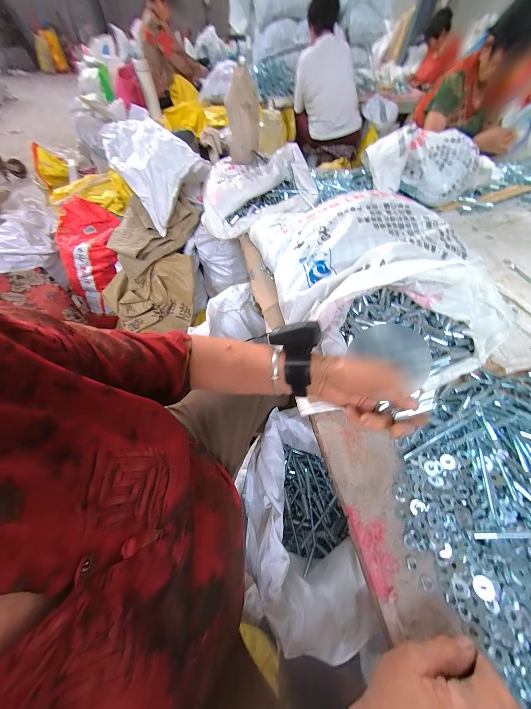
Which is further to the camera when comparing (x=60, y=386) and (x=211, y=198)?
(x=211, y=198)

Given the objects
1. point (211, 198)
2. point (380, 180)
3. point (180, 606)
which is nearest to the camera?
point (180, 606)

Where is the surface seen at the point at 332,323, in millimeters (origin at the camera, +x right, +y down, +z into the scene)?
(117, -53, 392)

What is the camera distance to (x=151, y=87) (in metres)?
1.053

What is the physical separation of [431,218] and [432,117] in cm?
140.8

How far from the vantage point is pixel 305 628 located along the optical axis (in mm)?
320

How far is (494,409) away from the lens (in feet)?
1.212

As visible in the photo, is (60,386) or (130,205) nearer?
(60,386)

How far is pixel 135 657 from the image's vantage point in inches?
6.28

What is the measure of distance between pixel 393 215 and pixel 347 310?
262 millimetres

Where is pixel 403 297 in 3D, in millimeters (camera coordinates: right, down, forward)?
(298, -123, 490)

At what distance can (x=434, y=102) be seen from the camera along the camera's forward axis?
1.223 m

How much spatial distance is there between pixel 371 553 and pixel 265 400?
0.915 feet

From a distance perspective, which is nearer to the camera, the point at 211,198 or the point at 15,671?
the point at 15,671

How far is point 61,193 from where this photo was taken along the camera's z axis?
0.973m

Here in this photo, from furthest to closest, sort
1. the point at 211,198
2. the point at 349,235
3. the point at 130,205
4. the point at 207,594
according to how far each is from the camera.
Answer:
1. the point at 130,205
2. the point at 211,198
3. the point at 349,235
4. the point at 207,594

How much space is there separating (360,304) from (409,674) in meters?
0.492

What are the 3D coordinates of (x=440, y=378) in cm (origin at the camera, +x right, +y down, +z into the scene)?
(30.0, 4.2, 38.8)

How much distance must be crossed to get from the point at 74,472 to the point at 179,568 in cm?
13.4

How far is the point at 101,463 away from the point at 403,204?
68.8 centimetres

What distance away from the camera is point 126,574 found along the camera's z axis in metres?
0.180

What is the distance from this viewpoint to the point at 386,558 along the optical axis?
0.279 metres

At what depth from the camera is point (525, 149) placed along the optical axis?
147.8cm
